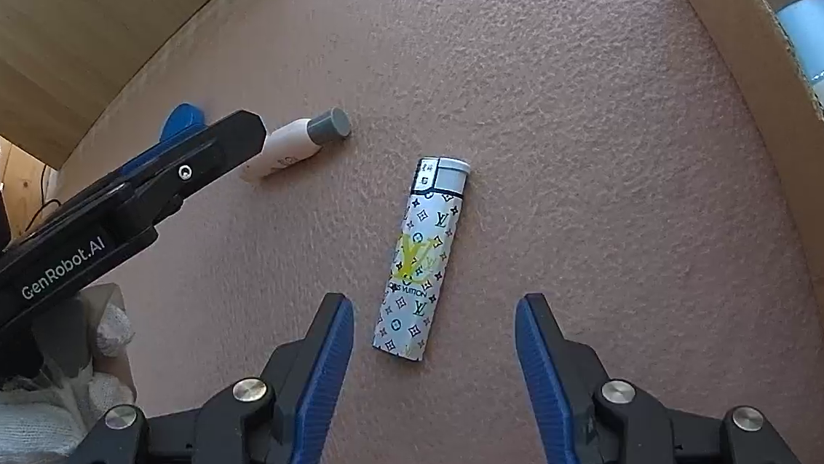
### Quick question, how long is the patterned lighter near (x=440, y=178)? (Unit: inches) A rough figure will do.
Approx. 3 inches

